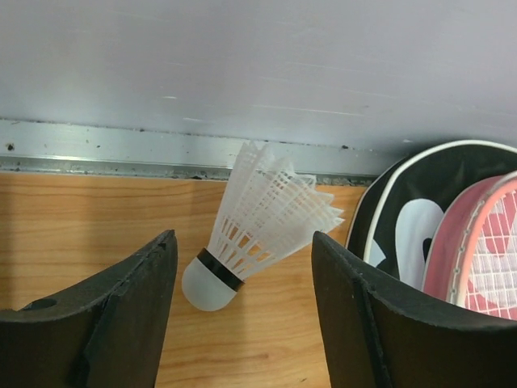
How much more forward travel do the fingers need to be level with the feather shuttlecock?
1.4 cm
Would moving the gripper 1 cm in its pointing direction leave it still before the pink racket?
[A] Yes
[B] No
[A] Yes
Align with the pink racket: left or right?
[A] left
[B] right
[B] right
